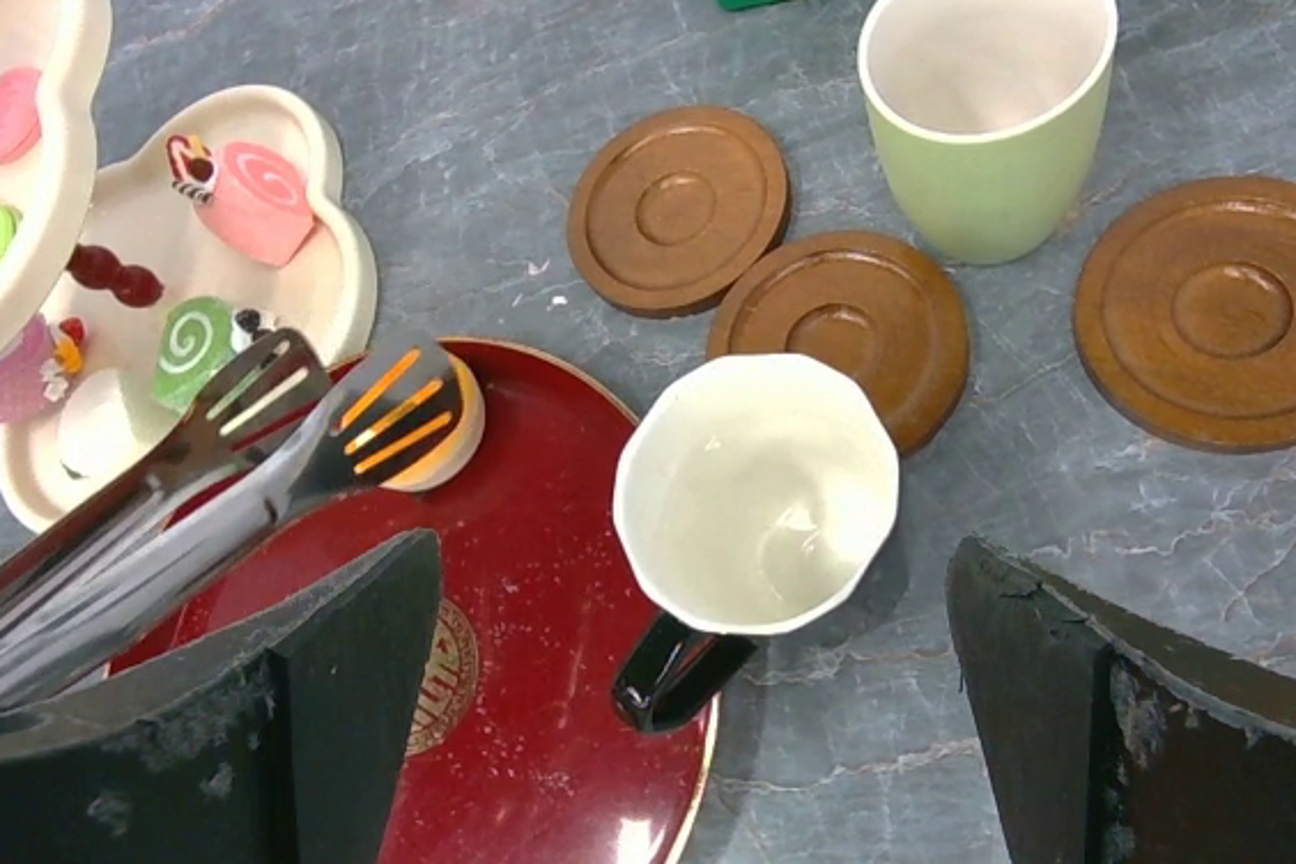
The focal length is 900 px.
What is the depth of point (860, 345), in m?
0.38
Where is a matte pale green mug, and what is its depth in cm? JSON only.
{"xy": [989, 42], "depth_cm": 33.3}
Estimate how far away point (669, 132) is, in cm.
43.8
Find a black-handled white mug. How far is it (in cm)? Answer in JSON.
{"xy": [759, 474], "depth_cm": 26.8}
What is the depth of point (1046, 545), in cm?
33.5
